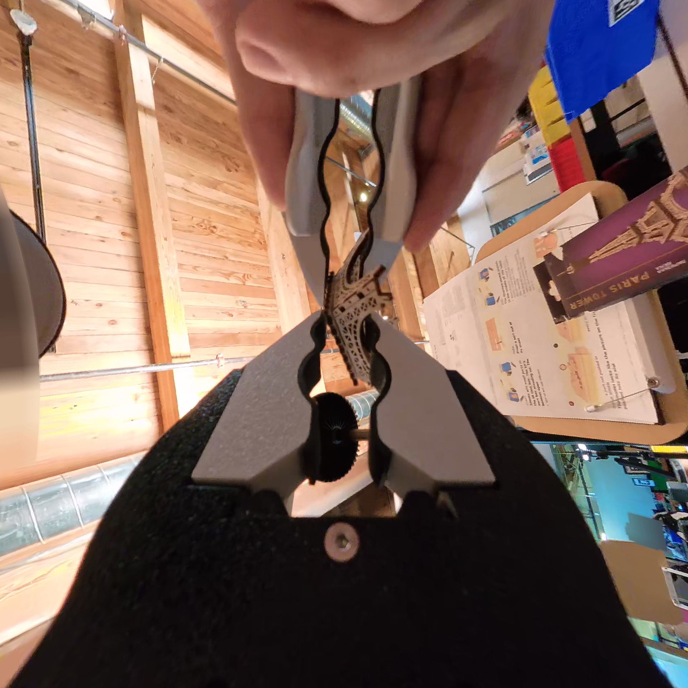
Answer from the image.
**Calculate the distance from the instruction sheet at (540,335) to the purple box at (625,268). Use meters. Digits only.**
0.153

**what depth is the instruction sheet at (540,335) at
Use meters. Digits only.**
0.452

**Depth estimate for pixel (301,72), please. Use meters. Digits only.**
0.063

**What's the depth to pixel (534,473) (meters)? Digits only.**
0.065

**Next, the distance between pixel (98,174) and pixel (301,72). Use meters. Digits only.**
3.209

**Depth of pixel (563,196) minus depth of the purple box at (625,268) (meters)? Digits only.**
0.086

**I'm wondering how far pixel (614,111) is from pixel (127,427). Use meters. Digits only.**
3.599

